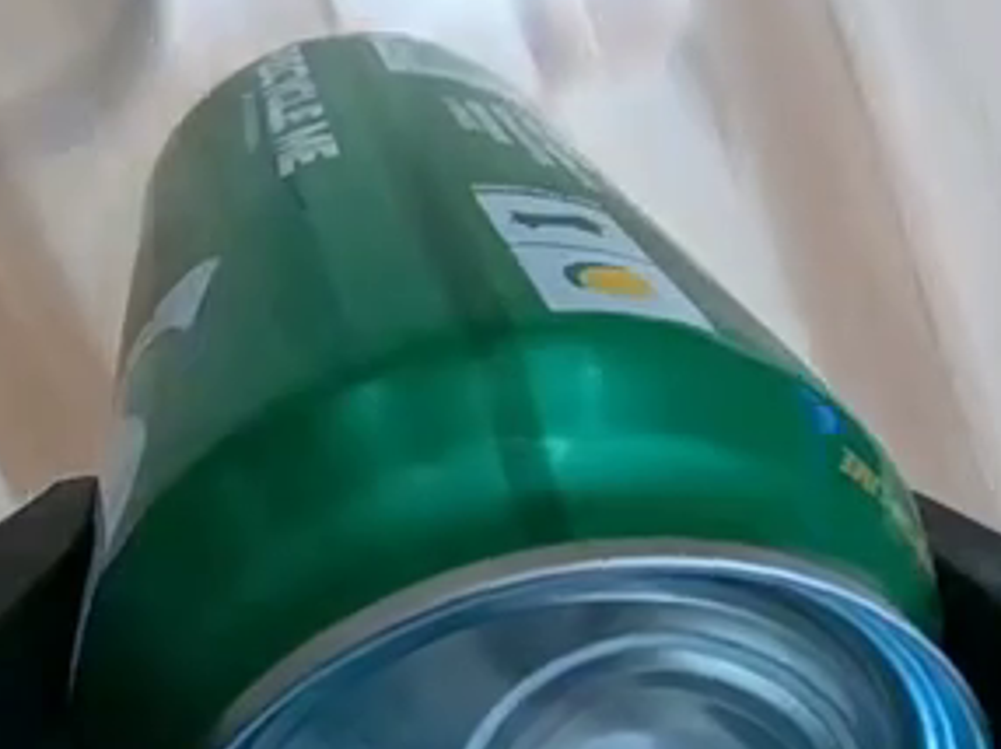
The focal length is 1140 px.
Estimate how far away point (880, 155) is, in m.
0.306
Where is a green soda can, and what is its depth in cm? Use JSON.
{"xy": [526, 705], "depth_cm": 7.0}
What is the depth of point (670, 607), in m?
0.068
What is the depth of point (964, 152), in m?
0.306
